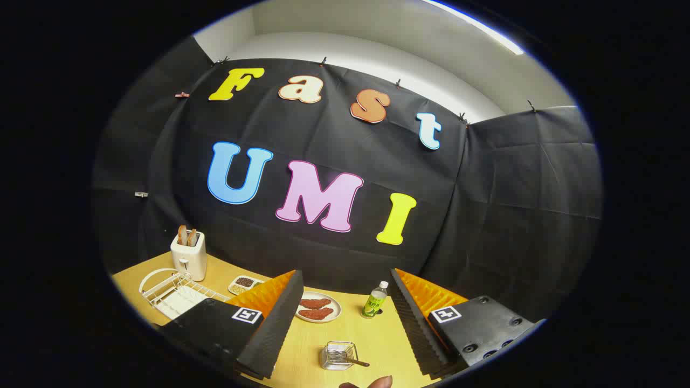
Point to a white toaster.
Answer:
(190,257)

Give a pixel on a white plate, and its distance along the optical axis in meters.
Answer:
(318,308), 0.538 meters

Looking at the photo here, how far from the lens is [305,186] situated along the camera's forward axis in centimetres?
76.4

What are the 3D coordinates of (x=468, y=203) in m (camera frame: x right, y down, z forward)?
(0.705, 0.016, 0.877)

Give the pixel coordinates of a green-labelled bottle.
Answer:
[374,300]

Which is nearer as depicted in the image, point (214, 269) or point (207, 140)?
point (214, 269)

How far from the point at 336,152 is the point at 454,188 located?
76.2 centimetres

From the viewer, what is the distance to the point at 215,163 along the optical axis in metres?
0.648

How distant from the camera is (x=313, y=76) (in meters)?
0.741

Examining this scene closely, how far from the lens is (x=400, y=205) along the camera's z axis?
0.882 m

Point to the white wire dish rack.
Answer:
(171,293)

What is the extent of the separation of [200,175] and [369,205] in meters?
0.872

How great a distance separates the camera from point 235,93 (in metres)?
0.638

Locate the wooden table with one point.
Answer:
(307,345)

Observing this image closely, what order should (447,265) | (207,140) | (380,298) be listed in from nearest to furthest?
(380,298) → (207,140) → (447,265)

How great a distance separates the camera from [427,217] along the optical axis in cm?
92.5

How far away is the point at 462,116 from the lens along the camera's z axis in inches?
39.09

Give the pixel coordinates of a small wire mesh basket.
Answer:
(337, 355)

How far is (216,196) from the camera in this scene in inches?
25.98

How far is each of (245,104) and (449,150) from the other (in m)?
1.228

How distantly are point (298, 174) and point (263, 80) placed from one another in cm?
69.5

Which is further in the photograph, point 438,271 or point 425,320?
point 438,271

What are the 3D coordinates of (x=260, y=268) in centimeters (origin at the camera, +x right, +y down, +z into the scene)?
(-43.4, 37.6, 72.1)
